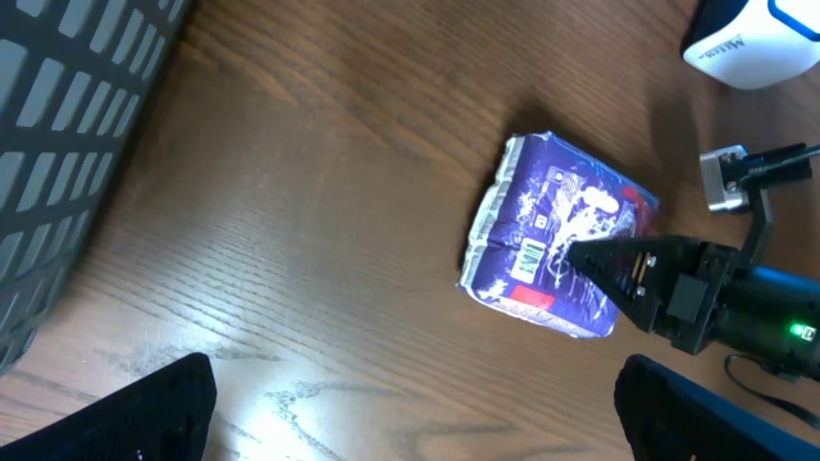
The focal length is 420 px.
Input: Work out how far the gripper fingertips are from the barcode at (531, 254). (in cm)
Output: 21.8cm, roughly.
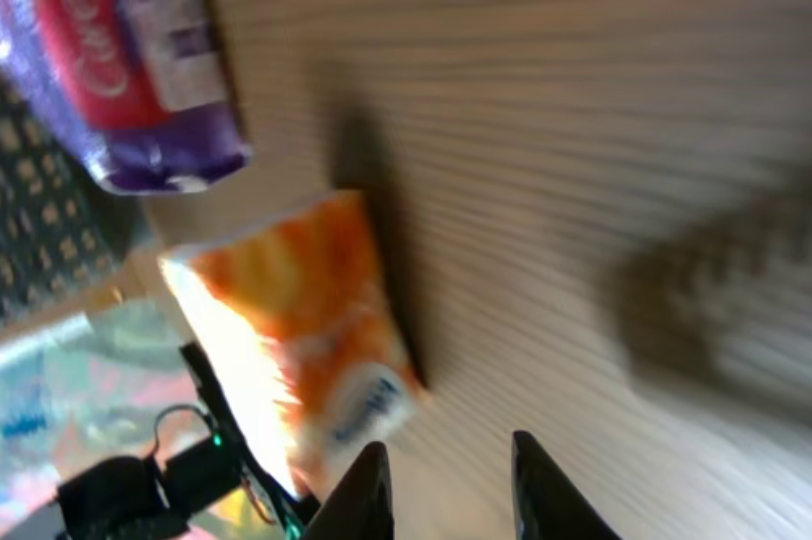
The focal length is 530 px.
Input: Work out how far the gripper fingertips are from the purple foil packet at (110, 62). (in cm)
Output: 16.4cm, roughly.
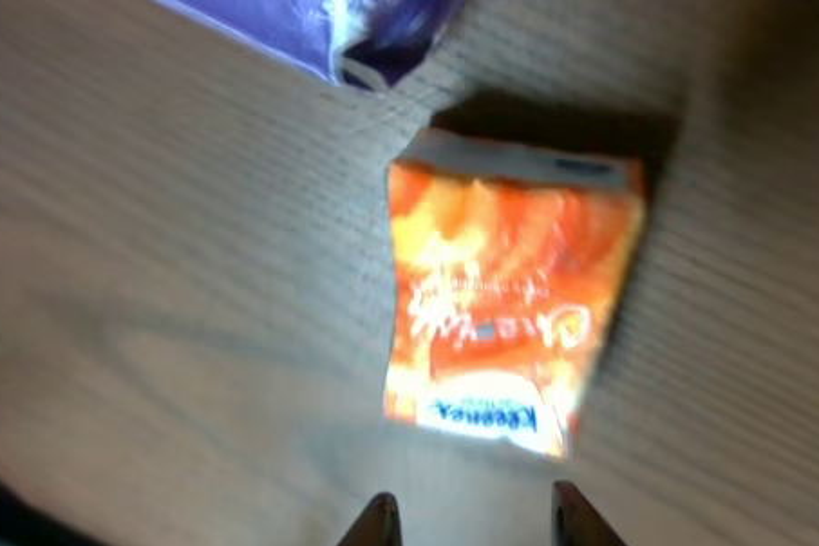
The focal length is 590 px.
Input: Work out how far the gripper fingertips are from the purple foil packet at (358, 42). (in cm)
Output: 7.7cm, roughly.
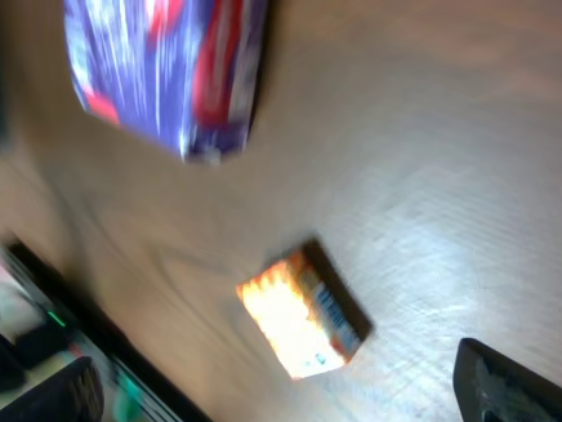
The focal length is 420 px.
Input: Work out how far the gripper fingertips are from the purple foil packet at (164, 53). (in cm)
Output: 17.2cm, roughly.
